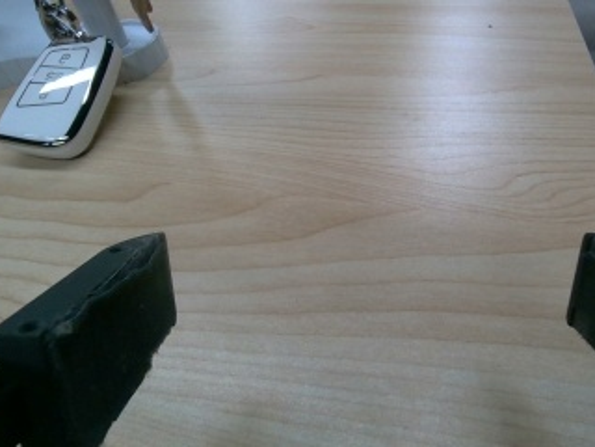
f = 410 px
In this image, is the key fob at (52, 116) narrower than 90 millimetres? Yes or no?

yes

